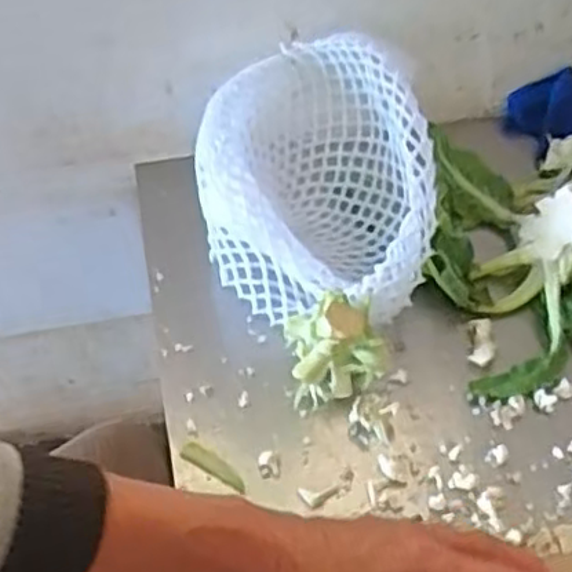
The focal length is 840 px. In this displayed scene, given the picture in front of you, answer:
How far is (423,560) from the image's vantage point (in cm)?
37.5

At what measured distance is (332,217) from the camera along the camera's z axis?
27.41 inches

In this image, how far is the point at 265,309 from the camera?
2.124 ft

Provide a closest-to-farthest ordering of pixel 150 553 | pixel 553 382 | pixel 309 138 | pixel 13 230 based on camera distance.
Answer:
pixel 150 553 < pixel 553 382 < pixel 309 138 < pixel 13 230

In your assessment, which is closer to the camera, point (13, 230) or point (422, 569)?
point (422, 569)

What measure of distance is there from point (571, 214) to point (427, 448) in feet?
0.665

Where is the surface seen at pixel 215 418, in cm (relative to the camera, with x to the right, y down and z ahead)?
(-5.0, 9.4, 59.3)

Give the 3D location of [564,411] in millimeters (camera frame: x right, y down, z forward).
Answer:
(192, 87, 589)

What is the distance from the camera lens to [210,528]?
1.148 ft

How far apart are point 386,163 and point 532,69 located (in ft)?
0.716

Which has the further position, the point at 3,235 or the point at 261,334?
the point at 3,235

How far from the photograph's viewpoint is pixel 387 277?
1.949 feet

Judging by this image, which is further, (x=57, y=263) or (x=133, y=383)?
(x=133, y=383)

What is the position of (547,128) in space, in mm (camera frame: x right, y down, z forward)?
(243, -145, 803)

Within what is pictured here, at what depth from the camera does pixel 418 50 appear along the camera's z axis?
75.6 cm

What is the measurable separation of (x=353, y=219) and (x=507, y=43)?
231 millimetres

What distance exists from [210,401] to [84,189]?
0.283m

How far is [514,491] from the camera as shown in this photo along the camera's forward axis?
55.1 cm

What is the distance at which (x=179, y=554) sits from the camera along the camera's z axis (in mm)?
346

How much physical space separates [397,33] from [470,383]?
319 mm

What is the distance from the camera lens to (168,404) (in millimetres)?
597

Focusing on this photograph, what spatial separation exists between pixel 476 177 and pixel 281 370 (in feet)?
0.826

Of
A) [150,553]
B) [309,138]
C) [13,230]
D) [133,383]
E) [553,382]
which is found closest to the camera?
[150,553]
